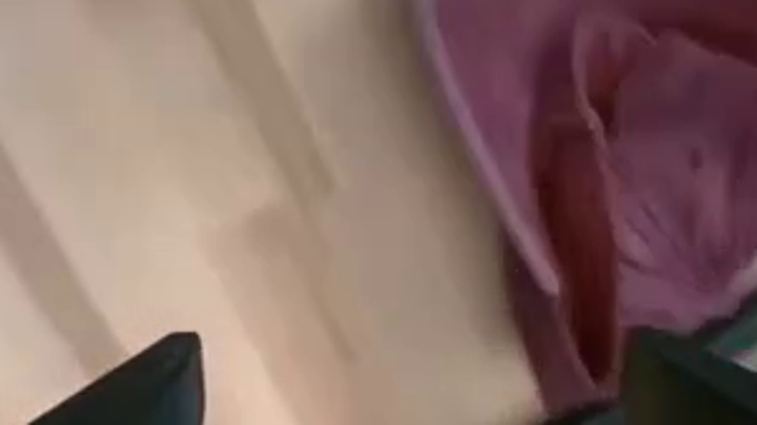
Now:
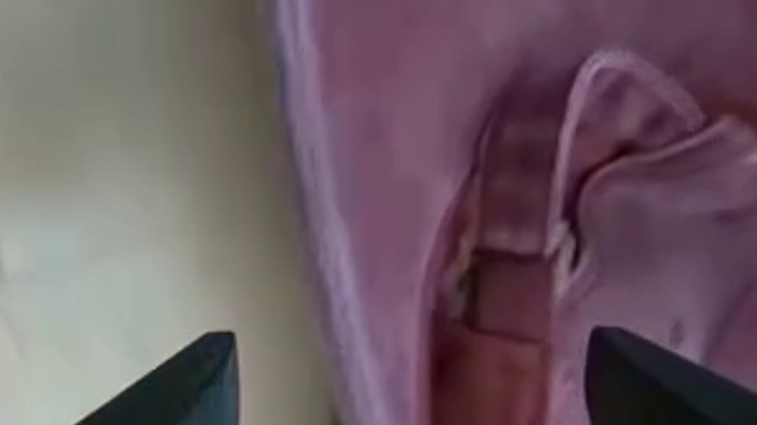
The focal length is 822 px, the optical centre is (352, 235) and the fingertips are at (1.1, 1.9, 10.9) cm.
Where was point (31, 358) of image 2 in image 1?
[354, 226]
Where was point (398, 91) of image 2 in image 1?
[489, 63]
